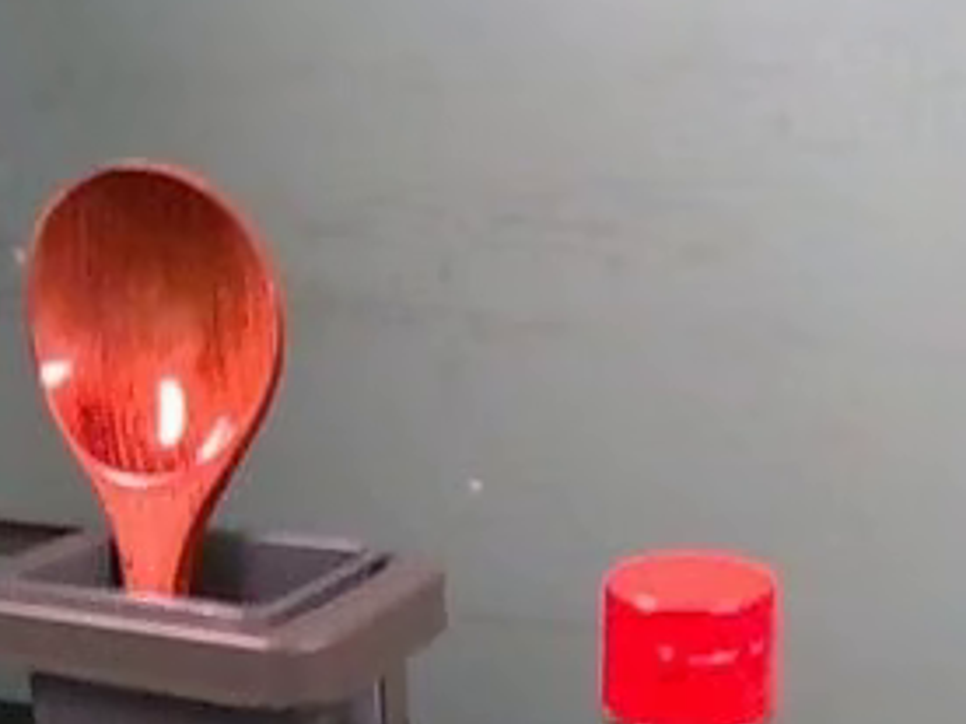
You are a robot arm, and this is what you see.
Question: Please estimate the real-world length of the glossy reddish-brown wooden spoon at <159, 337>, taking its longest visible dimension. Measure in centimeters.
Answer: 8.4

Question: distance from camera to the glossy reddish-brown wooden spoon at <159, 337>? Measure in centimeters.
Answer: 30.4

